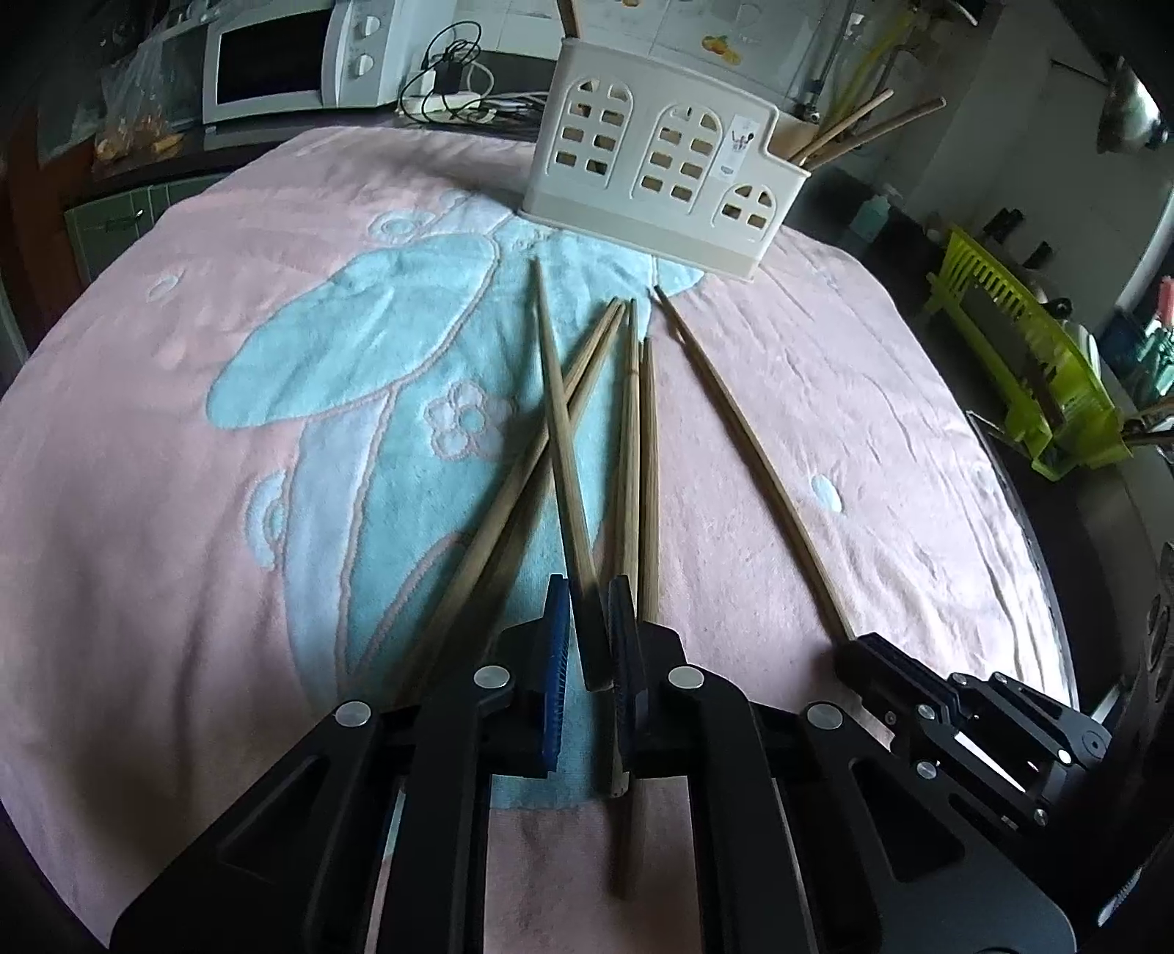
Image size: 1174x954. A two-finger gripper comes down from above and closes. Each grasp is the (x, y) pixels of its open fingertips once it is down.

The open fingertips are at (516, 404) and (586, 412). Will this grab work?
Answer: Yes

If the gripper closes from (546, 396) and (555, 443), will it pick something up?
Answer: No

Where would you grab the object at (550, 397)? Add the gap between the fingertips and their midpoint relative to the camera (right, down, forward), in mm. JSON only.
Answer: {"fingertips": [[514, 396], [587, 409]], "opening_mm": 30, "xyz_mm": [-17, -29, 183]}

